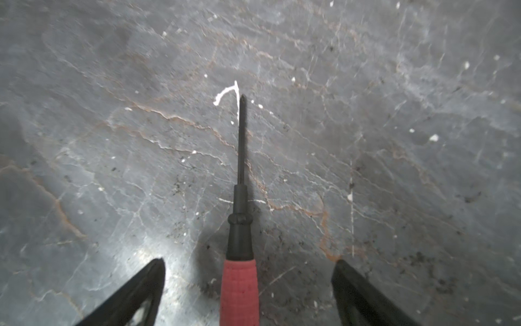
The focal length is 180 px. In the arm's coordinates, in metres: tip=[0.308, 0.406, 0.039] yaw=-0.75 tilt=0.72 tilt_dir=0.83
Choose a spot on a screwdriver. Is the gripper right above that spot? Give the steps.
Screwdriver: at (239, 290)
Going straight down, the gripper lands at: (249, 261)
Offset right in the picture ≈ -0.005 m
Offset up in the picture ≈ -0.013 m
Picture right, in the arm's axes = (cos(yaw), sin(yaw)) = (cos(-0.75), sin(-0.75)) = (0.732, -0.682)
Picture up, in the arm's axes = (-sin(yaw), cos(yaw)) = (0.682, 0.732)
Move = offset right · picture right + offset up · picture up = -0.005 · (0.732, -0.682) + (-0.013) · (0.682, 0.732) = (-0.013, -0.006) m
Target = tip + move = (0.308, 0.406) + (-0.013, -0.006) = (0.295, 0.400) m
Length of the move = √((-0.013)² + (-0.006)²) = 0.014 m
Lined up (within 0.02 m)? 0.014 < 0.02, so yes
